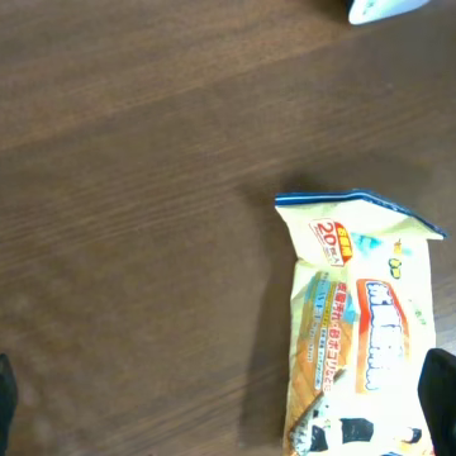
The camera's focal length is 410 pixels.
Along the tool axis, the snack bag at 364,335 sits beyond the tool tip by 16.0cm.
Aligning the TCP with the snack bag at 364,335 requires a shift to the right.
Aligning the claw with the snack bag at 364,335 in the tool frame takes 10.3cm to the right and 12.5cm down.
